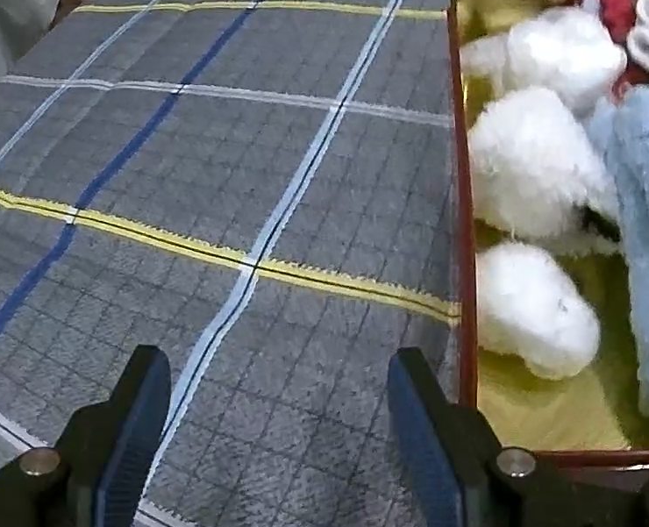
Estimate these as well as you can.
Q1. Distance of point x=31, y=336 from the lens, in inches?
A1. 8.4 inches.

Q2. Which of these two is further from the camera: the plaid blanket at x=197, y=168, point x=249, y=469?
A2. The plaid blanket at x=197, y=168.

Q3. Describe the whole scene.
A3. A grey checked cloth with yellow, blue and pale stripes covers most of the view. On the right is a container with a reddish-brown rim and a gold-coloured inside, holding fluffy white items and a light blue fuzzy one. Black and blue gripper fingers reach in from the bottom.

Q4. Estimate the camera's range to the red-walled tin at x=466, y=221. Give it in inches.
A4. 6.5 inches.

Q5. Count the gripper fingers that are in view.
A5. Two.

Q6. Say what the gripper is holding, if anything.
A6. The gripper is open and isn't holding anything.

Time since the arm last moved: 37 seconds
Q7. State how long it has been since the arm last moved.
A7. 37 seconds.

